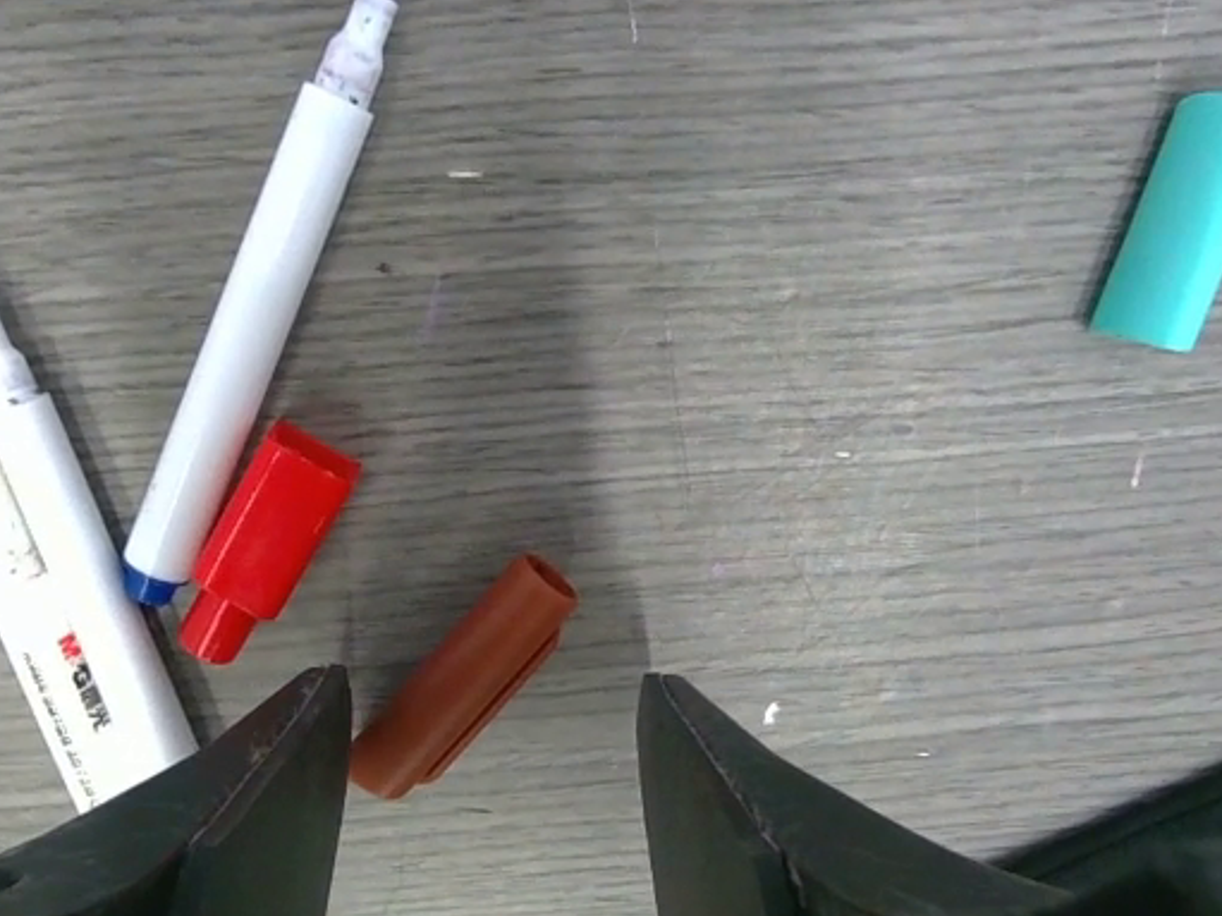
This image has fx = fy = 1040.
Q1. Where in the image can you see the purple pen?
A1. No purple pen in view, so I can't say.

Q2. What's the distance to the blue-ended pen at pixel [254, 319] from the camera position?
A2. Roughly 0.129 m.

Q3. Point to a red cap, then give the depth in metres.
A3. [269, 539], 0.136 m

